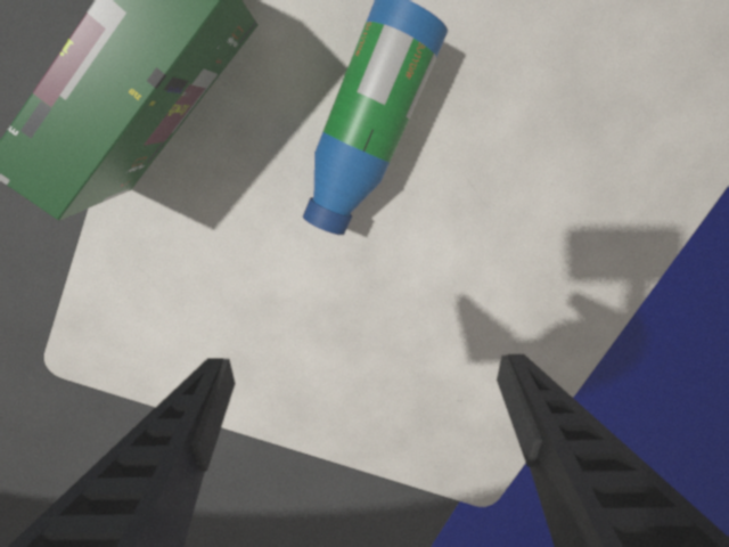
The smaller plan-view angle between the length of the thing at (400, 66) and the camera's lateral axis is 66°.
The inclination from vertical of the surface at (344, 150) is 70°.
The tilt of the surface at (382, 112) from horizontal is 8°.
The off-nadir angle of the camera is 21°.
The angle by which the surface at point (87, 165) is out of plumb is 89°.
